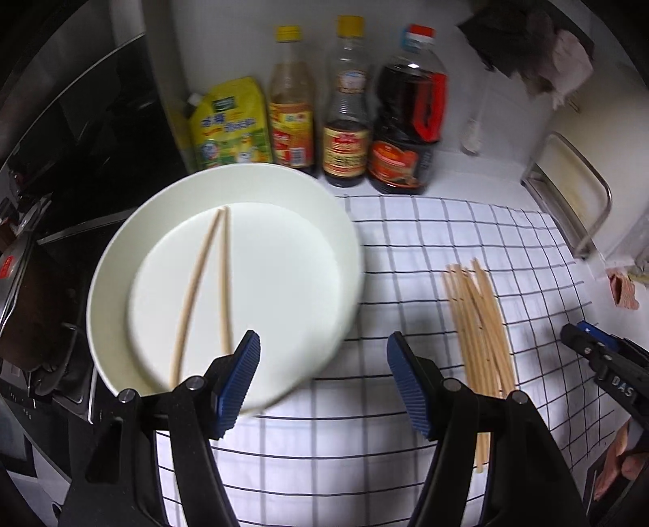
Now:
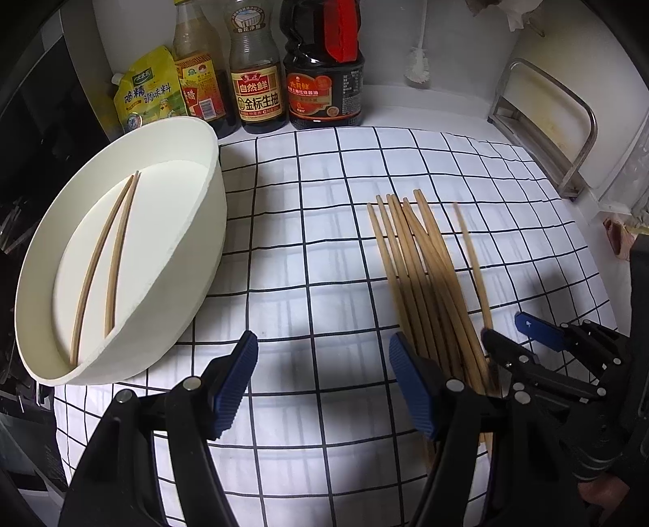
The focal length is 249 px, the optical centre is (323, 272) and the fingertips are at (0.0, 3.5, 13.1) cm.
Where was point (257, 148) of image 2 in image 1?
[349, 207]
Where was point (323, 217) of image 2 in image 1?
[410, 280]
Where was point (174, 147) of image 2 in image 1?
[274, 193]
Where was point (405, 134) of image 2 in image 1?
[465, 207]
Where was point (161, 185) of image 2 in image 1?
[260, 227]
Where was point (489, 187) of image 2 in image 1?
[523, 256]
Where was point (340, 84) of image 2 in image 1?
[421, 159]
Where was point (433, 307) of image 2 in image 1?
[484, 352]
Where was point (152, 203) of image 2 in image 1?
[256, 244]
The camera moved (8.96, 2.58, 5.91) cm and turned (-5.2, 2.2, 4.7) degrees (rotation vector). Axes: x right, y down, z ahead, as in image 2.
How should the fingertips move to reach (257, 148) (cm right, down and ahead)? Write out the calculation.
Same point in image 1: (349, 207)
Lens distortion: too large to triangulate
Depth by eye: about 25.7 cm
Right of the camera: about -7.7 cm
Down from the camera: about -14.4 cm
Offset = (right, down, depth) - fingertips = (-7.7, -14.4, 25.7) - (0.0, 3.5, 13.1) = (-7.7, -17.9, 12.6) cm
Is that point where the fingertips would close? no
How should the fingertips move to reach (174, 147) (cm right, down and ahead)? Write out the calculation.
Same point in image 1: (274, 193)
Lens distortion: too large to triangulate
Depth by eye: about 22.6 cm
Right of the camera: about -17.5 cm
Down from the camera: about -14.6 cm
Offset = (right, down, depth) - fingertips = (-17.5, -14.6, 22.6) - (0.0, 3.5, 13.1) = (-17.5, -18.1, 9.5) cm
Is that point where the fingertips would close? no
